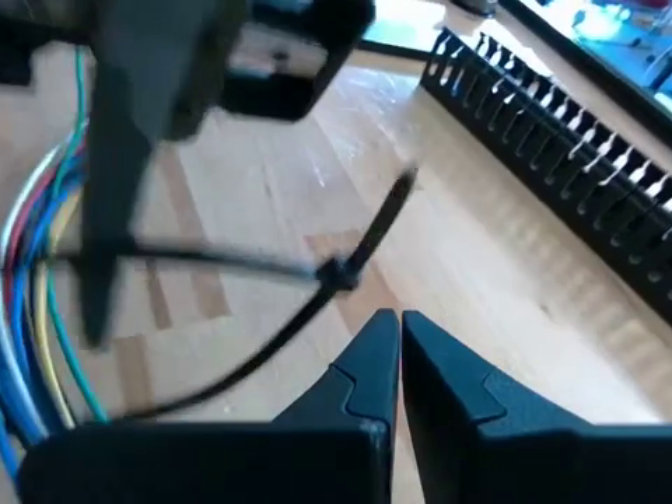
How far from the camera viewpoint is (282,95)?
15.3 centimetres

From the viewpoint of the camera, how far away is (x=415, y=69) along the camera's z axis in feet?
1.241

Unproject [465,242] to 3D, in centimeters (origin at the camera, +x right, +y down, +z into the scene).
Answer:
(7.3, -0.5, 25.2)

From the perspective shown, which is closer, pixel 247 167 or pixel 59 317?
pixel 59 317

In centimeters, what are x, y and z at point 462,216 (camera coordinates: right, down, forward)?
(7.6, -2.1, 26.7)

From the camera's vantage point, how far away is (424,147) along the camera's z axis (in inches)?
11.96

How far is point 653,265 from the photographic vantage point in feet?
0.826

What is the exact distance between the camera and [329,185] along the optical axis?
0.253 metres

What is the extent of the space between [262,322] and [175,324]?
3.3 centimetres

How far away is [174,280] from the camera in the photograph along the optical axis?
190 millimetres

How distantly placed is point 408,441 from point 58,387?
12.2cm

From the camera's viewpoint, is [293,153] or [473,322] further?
[293,153]

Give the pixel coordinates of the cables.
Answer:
(30, 315)

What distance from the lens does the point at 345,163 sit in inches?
10.61

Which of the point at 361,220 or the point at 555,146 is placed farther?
the point at 555,146

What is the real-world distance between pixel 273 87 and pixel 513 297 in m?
0.162

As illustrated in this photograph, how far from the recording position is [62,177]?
0.205 meters
